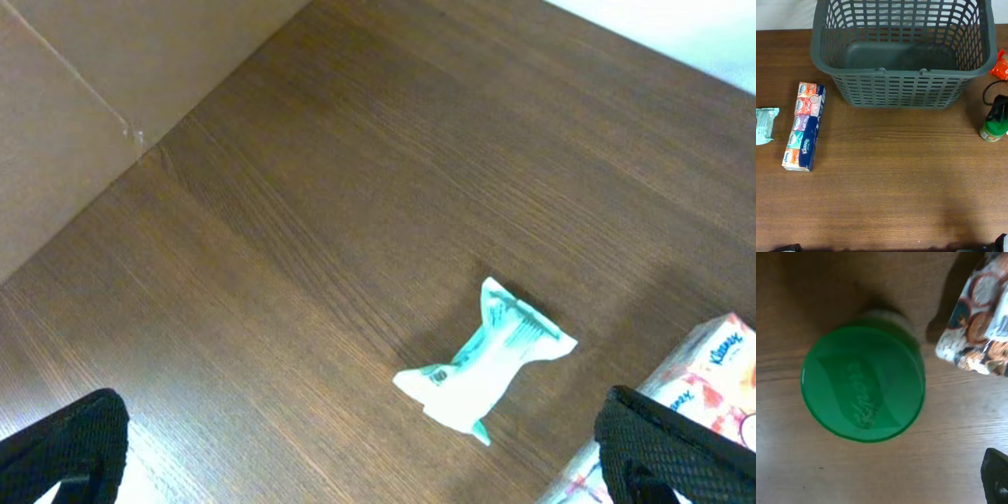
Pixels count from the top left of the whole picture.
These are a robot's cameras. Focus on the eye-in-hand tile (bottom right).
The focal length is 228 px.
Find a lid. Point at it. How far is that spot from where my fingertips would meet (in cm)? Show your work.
Where the fingertips would meet: at (865, 460), depth ~ 9.5 cm
Lid: at (862, 383), depth ~ 11.5 cm
Ahead = object depth - fingertip depth = 11.5 - 9.5 = 2.0 cm
Right of the fingertips ~ -0.1 cm
Down from the fingertips ~ -3.2 cm
Total distance = sqrt(ahead**2 + right**2 + down**2) = sqrt(2.0**2 + (-0.1)**2 + (-3.2)**2) = 3.8 cm
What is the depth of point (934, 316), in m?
0.176
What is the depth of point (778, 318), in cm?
20.0
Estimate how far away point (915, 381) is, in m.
0.109
